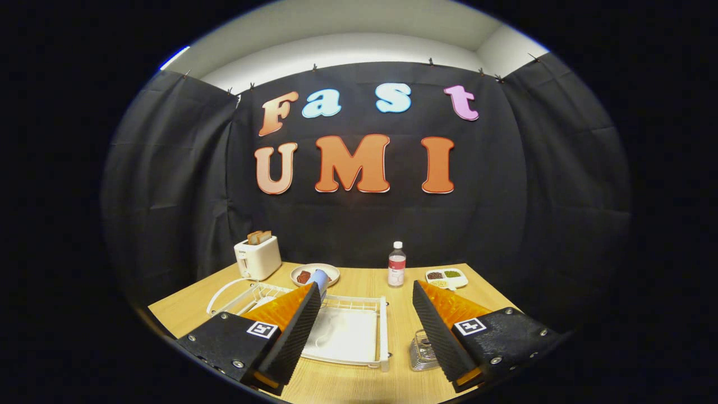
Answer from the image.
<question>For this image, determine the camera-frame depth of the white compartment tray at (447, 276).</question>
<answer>59.6 cm.</answer>
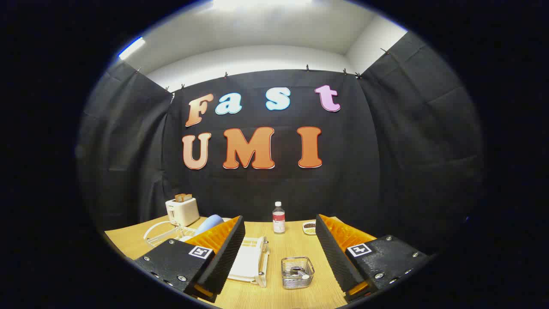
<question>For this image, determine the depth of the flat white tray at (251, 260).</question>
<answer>34.7 cm.</answer>
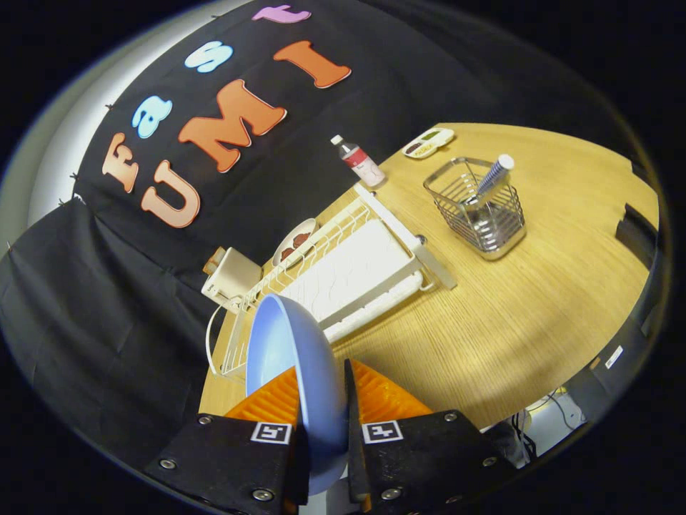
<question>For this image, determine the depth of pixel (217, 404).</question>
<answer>43.4 cm.</answer>
